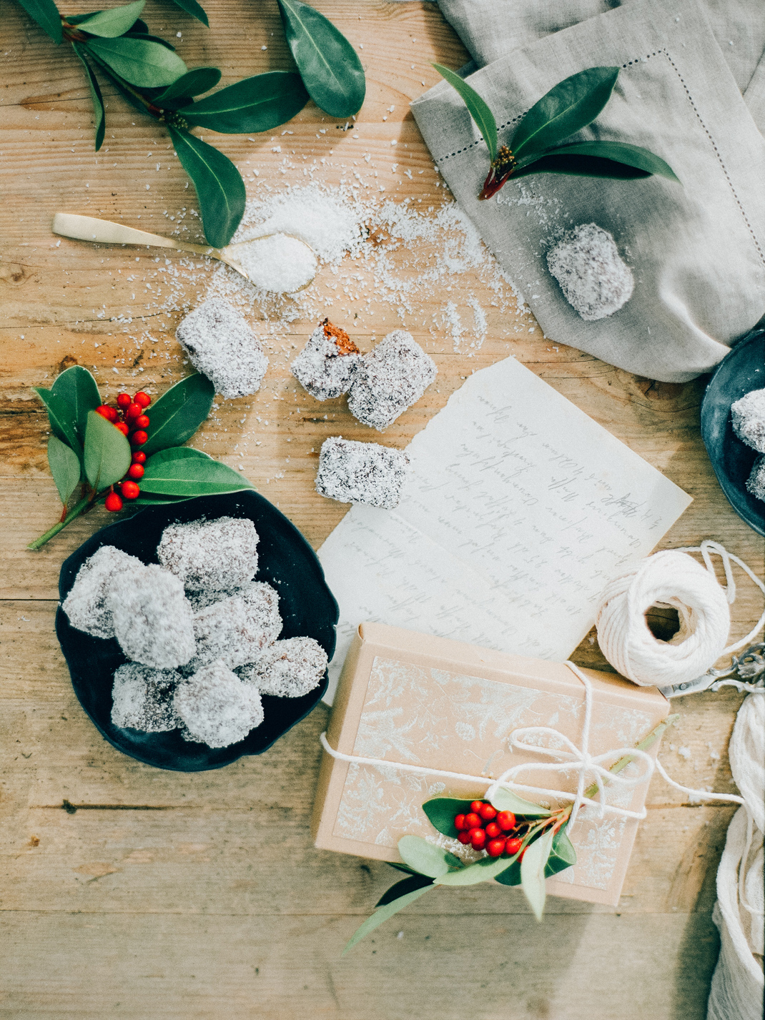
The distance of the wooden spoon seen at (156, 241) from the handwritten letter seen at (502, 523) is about 285mm.
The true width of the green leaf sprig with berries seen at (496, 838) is 82mm.
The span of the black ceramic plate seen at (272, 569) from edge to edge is 171mm.
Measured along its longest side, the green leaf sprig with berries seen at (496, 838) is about 239mm.
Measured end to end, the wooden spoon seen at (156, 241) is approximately 163mm.
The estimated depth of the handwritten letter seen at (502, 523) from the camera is 487mm.
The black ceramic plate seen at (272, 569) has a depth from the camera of 447mm.
